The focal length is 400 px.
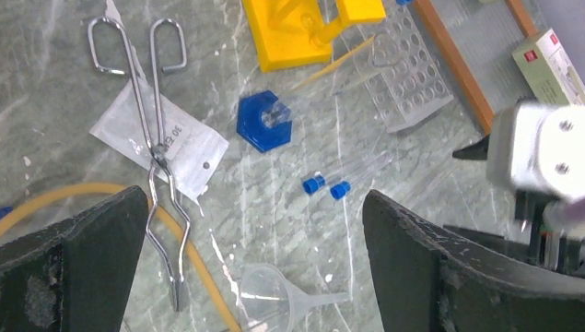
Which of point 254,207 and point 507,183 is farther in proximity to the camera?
point 254,207

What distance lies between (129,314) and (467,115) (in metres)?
0.427

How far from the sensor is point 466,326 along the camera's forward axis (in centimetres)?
7.5

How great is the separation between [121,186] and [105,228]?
0.192 metres

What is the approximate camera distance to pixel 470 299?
2.88 inches

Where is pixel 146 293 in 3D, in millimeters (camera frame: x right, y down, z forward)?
(-109, 95, 294)

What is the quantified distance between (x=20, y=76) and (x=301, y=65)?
0.236m

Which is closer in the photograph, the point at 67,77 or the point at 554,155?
the point at 554,155

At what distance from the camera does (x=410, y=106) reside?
40.4 cm

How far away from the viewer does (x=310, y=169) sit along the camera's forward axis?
0.377 meters

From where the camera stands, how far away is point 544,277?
0.077 meters

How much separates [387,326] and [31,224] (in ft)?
0.827

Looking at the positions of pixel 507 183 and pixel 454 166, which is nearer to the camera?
pixel 507 183

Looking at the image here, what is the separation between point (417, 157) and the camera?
444 millimetres

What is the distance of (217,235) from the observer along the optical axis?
32.6cm

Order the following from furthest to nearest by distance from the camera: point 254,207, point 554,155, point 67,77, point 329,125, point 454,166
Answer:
point 454,166 → point 329,125 → point 254,207 → point 67,77 → point 554,155

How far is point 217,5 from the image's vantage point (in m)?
0.355

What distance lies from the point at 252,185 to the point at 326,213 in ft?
0.258

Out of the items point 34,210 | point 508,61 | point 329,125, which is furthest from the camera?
point 508,61

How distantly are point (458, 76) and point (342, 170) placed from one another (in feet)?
0.636

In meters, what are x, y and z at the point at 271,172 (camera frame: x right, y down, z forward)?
(-0.019, 0.006, 0.357)

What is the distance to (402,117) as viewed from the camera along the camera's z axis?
43.7 centimetres

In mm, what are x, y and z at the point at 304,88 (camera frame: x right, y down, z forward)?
(11, -75, 387)
